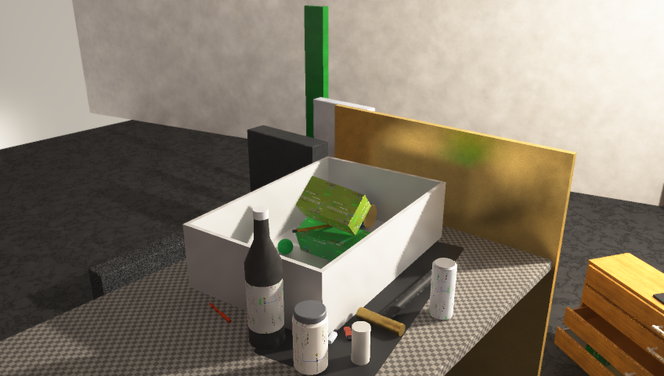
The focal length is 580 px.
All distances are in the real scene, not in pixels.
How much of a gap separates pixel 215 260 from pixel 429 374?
0.538m

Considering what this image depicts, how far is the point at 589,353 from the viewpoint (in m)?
2.171

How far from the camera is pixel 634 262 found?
2.245 metres

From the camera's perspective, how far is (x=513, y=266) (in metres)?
1.517

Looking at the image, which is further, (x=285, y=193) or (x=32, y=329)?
(x=285, y=193)

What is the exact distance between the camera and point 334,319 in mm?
1237

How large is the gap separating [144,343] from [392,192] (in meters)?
0.819

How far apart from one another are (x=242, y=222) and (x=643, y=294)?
1454 millimetres

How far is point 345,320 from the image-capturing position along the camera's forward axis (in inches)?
50.44

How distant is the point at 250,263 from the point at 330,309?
205 mm

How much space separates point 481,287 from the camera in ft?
4.659

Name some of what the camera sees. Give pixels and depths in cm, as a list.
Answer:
- can (442, 288): 125.8 cm
- ball (285, 246): 154.7 cm
- hammer (395, 309): 129.5 cm
- box (333, 205): 145.6 cm

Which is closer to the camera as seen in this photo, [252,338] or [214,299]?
[252,338]

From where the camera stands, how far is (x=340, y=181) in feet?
5.938

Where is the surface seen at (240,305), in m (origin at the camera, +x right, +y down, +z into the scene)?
(-0.210, 0.271, 1.332)

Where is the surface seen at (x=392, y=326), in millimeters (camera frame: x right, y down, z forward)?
(129, 295, 1236)

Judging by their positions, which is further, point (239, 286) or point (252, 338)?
point (239, 286)

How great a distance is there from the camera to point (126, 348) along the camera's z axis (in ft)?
3.936
